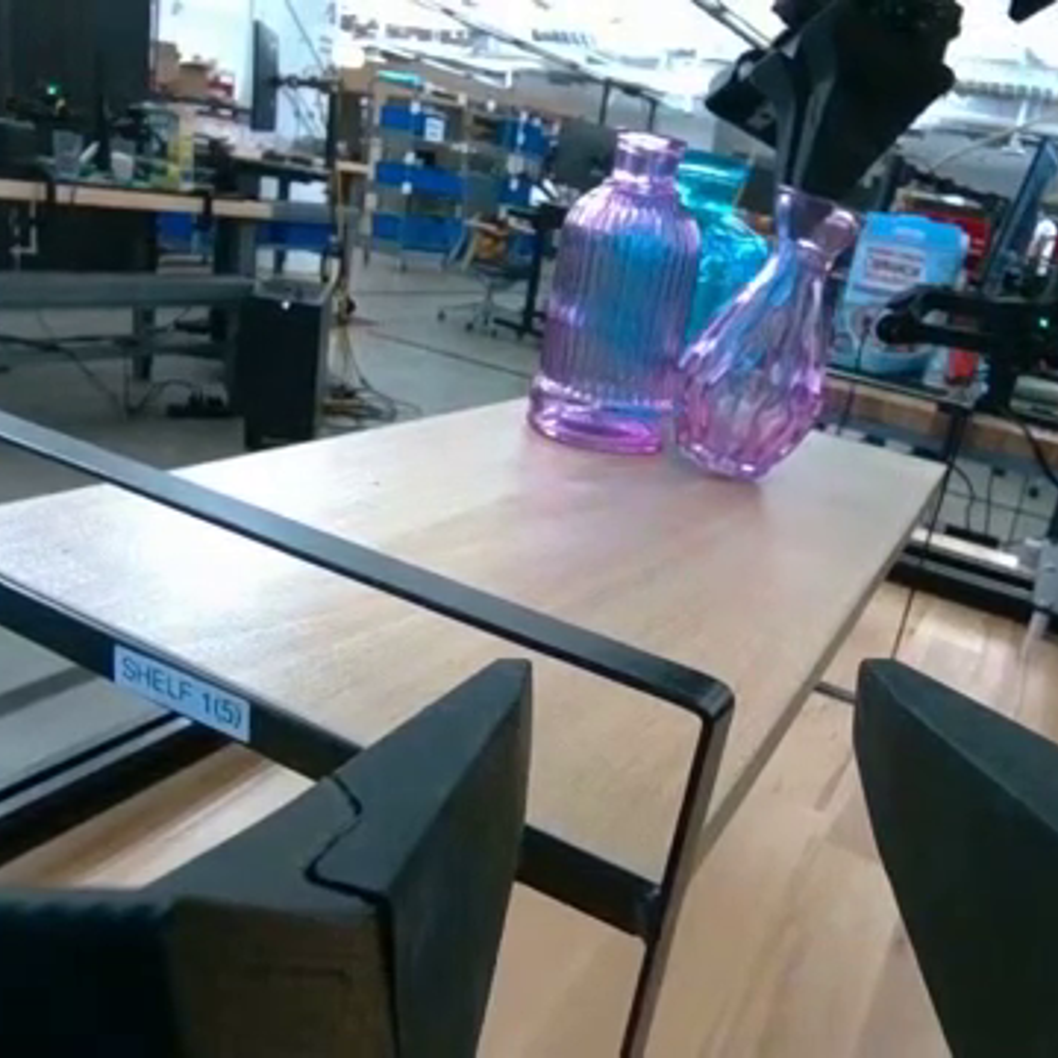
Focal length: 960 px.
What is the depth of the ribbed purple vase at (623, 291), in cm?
38.8
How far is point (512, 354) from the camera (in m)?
5.632
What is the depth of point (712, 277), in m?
0.446
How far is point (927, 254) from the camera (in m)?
1.916
